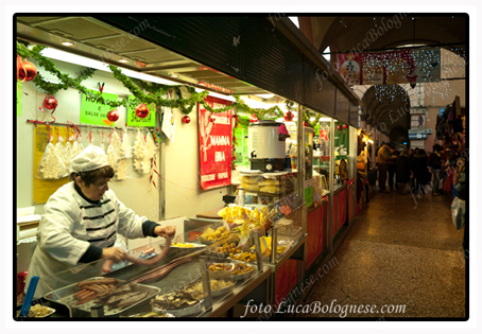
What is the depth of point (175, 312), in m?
1.801
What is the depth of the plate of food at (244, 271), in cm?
244.5
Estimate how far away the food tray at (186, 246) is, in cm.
249.7
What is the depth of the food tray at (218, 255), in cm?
246.8
